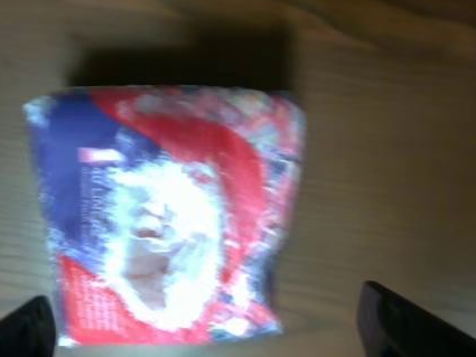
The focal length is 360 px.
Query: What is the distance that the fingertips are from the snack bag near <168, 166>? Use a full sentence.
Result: The snack bag near <168, 166> is located 7.4 centimeters from the end effector's fingertips.
